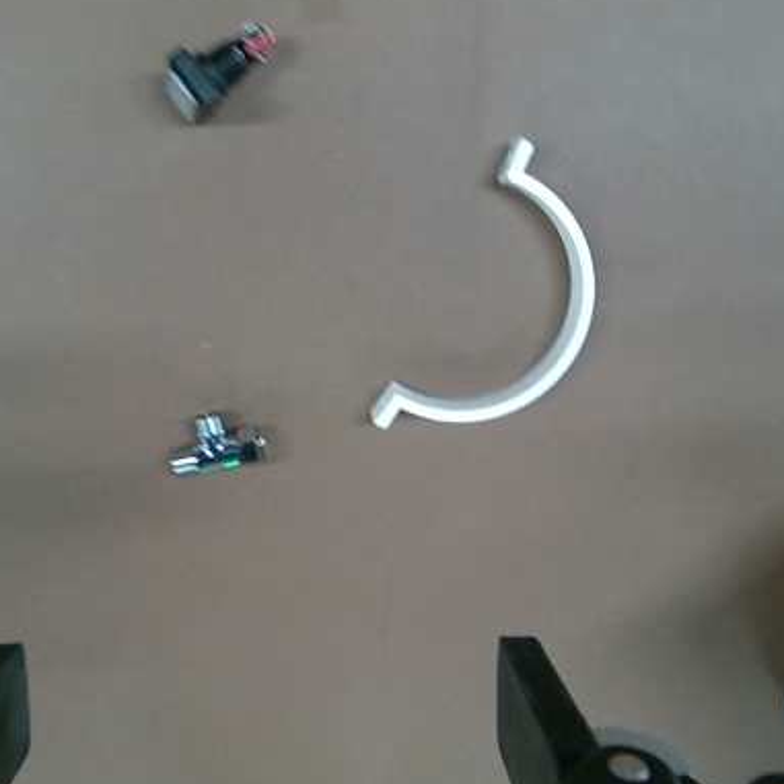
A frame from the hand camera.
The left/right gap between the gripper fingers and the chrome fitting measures 5.2 cm to the left.
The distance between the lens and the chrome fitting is 50.4 cm.
